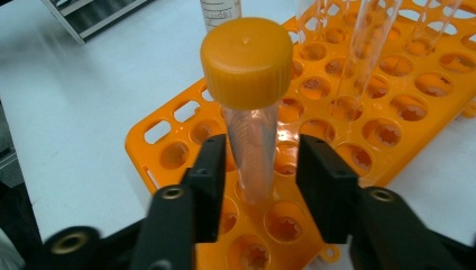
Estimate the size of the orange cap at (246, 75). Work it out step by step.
Real size: about 1.9 cm
Opposite edges: (246, 18), (246, 109)
Size in the image = 109 - 18 = 91 px
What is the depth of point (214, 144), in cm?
8.9
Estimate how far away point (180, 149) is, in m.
0.14
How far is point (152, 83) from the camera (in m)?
0.25
